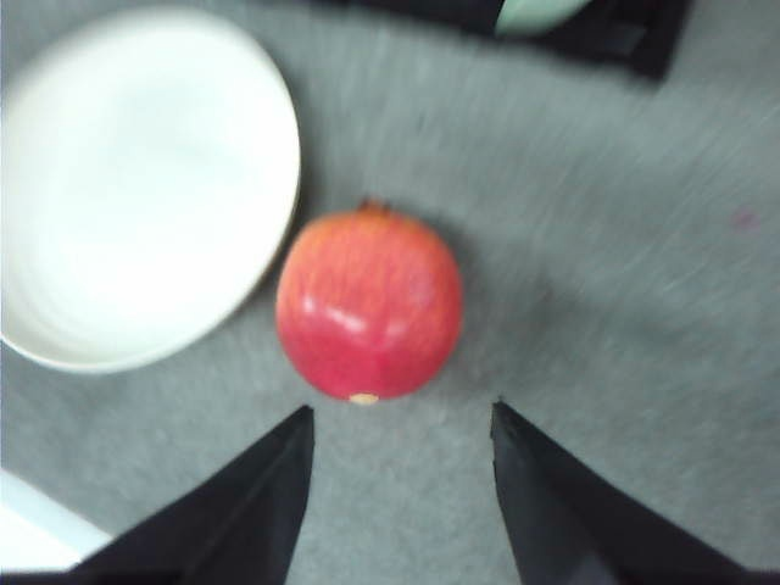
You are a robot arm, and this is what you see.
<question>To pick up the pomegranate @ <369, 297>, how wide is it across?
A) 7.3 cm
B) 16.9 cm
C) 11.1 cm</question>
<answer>A) 7.3 cm</answer>
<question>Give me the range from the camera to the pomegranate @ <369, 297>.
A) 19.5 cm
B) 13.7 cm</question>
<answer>A) 19.5 cm</answer>
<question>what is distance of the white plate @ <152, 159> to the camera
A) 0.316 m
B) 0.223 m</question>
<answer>A) 0.316 m</answer>
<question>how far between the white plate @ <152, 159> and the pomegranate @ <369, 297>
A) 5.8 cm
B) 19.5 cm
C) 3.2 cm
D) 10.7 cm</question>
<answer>B) 19.5 cm</answer>
